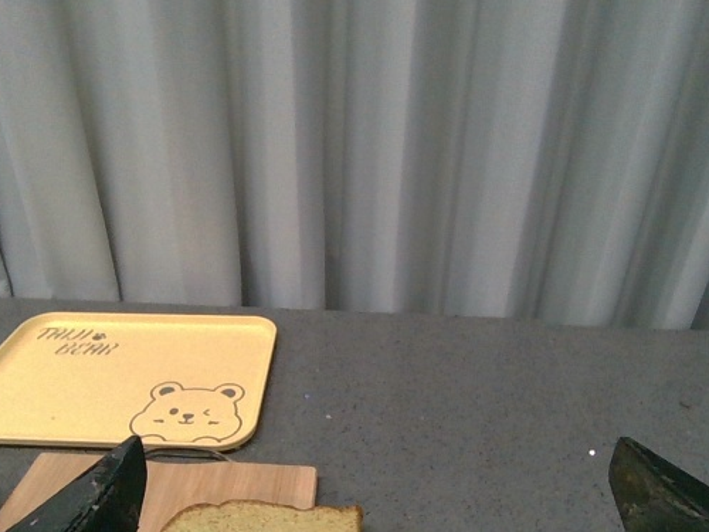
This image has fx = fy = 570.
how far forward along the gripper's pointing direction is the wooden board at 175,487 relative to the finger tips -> 0.247 metres.
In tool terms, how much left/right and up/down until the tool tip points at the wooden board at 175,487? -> Left 0.124 metres, then down 0.266 metres.
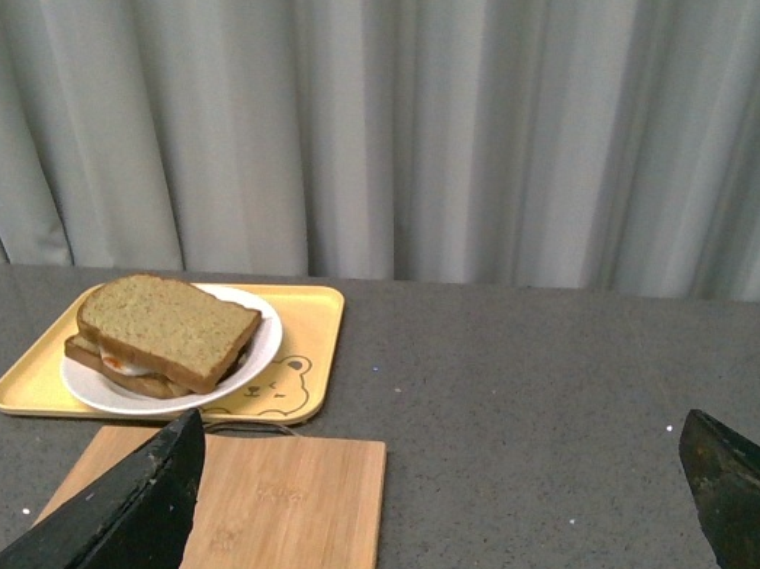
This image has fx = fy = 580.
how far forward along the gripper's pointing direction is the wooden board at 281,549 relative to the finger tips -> 0.169 metres.
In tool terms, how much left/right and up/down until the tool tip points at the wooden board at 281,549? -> Left 0.076 metres, then down 0.266 metres.
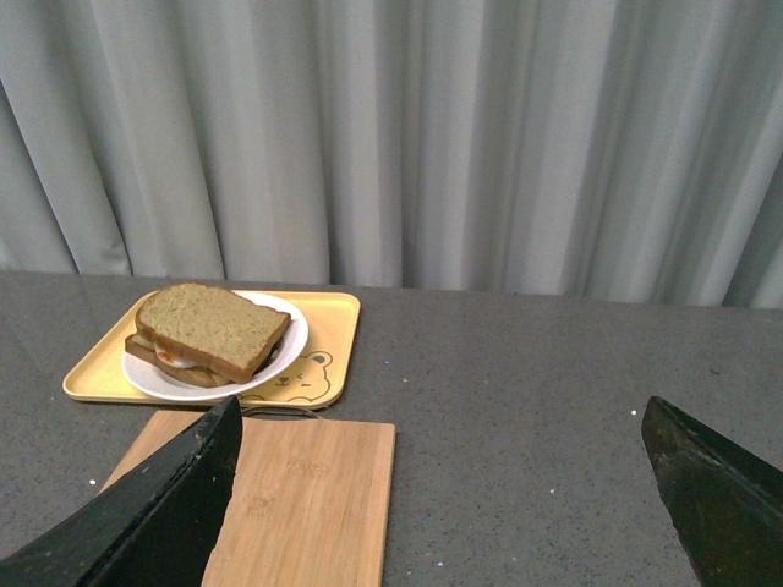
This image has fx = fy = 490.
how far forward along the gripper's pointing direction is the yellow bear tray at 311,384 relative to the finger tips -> 0.339 metres.
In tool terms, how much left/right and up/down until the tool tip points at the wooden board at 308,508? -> Left 0.074 metres, then down 0.266 metres.
